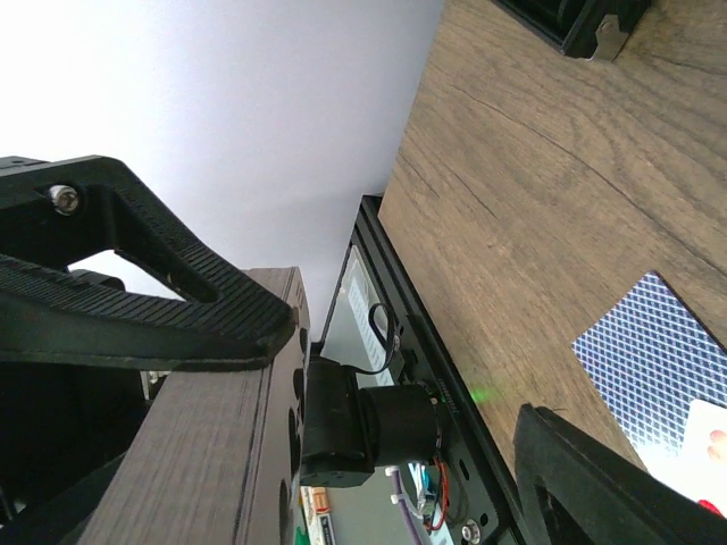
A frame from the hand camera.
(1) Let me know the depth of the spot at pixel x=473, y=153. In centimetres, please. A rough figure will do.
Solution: The depth is 35 centimetres.
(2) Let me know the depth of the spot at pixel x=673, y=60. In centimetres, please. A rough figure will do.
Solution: The depth is 20 centimetres.
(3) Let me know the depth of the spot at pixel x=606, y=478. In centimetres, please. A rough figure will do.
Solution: The depth is 6 centimetres.
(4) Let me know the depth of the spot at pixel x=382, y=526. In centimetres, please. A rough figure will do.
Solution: The depth is 48 centimetres.
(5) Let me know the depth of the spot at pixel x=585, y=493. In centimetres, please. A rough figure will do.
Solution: The depth is 7 centimetres.
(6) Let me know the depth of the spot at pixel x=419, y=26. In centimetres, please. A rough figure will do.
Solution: The depth is 47 centimetres.
